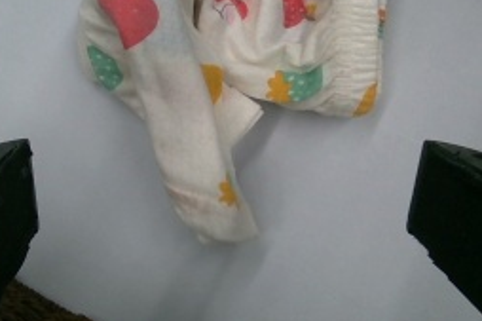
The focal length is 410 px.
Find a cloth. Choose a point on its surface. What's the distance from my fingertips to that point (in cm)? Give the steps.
Where the fingertips would meet: at (228, 157), depth ≈ 11.2 cm
Cloth: at (232, 10), depth ≈ 18.6 cm
Ahead = object depth - fingertip depth = 18.6 - 11.2 = 7.4 cm
Right of the fingertips ≈ 0.8 cm
Down from the fingertips ≈ -6.5 cm
Total distance = √(ahead² + right² + down²) = √(7.4² + 0.8² + (-6.5)²) = 9.9 cm
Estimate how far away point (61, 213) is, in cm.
20.5
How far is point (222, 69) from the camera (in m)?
0.181
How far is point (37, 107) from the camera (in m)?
0.214
